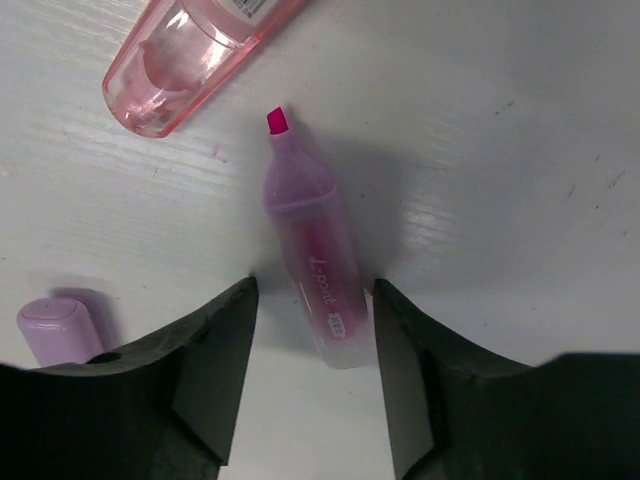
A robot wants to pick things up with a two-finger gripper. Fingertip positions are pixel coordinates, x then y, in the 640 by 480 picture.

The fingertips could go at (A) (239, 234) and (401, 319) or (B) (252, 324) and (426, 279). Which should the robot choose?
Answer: B

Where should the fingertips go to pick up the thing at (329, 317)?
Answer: [[271, 289], [380, 244]]

